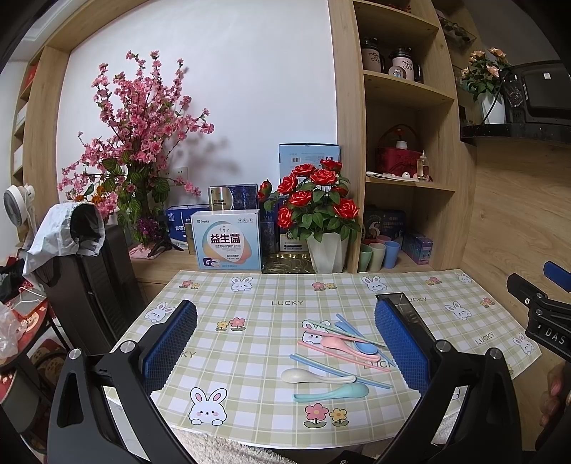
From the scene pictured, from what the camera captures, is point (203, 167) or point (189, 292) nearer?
point (189, 292)

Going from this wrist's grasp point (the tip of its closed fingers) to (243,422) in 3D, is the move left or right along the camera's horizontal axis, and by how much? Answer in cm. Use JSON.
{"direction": "left", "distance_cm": 7.0}

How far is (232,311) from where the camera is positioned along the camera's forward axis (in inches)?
23.20

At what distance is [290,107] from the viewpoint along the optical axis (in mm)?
932

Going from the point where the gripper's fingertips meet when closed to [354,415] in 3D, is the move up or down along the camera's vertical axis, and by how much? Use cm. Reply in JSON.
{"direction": "down", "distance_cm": 28.3}

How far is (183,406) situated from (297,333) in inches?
12.67

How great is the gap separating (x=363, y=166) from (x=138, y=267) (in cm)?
106.1

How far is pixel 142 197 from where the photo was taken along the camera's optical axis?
0.944m

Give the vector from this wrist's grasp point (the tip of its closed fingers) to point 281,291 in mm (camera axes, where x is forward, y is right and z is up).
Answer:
(560, -7, -139)

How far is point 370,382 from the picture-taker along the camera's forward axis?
0.348 metres

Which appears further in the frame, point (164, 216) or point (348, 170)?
point (164, 216)

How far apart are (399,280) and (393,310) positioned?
0.745 meters

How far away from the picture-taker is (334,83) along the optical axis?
34.39 inches

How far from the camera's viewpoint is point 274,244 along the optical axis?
101.0 cm

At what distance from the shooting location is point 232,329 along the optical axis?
1.699ft

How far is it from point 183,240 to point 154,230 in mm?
176

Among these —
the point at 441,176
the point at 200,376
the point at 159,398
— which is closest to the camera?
the point at 159,398

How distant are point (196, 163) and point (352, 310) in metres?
0.989

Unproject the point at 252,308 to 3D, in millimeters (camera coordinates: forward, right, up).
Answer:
(603, -89, -206)

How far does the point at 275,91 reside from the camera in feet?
2.973

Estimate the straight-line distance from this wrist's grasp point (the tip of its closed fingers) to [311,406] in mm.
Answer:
331

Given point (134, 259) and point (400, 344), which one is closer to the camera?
point (400, 344)

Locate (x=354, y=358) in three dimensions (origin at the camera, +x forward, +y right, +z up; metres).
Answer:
(0.416, 0.156, -0.269)

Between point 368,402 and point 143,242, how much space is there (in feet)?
3.976

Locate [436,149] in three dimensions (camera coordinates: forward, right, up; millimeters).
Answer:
(741, 677, 388)

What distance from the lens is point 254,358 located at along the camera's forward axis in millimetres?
431

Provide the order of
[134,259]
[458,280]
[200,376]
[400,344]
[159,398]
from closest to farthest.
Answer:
[400,344]
[159,398]
[200,376]
[458,280]
[134,259]
